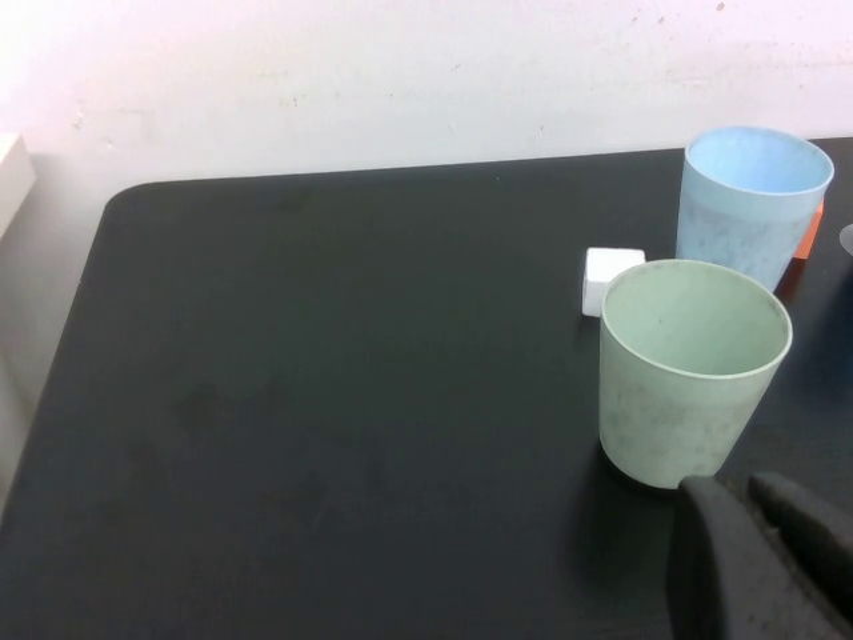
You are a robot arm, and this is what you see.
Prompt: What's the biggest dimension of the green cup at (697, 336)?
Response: 10.5 centimetres.

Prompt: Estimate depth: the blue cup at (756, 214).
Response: 44.0 centimetres.

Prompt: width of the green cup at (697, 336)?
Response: 7.3 centimetres.

